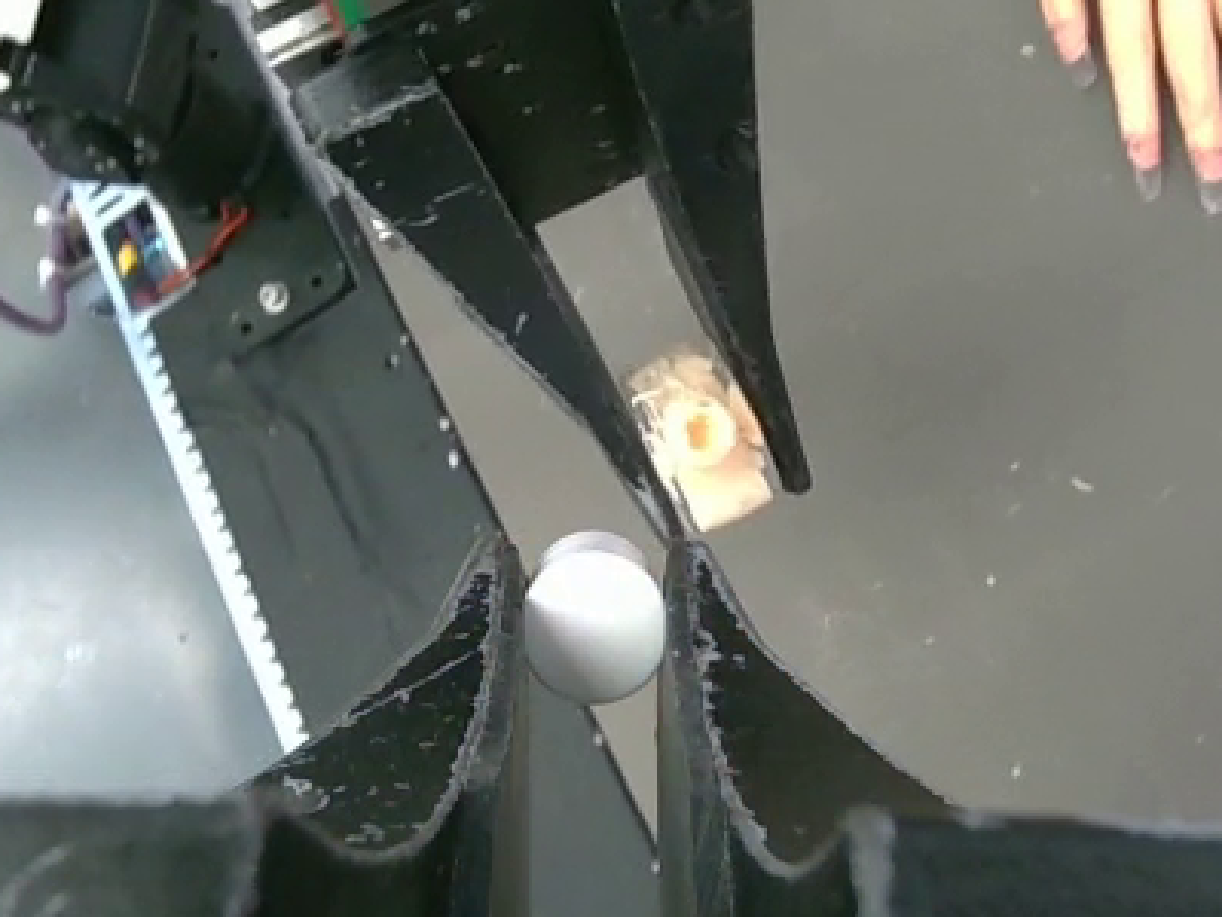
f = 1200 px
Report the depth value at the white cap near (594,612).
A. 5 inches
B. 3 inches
A
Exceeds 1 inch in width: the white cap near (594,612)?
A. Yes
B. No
B
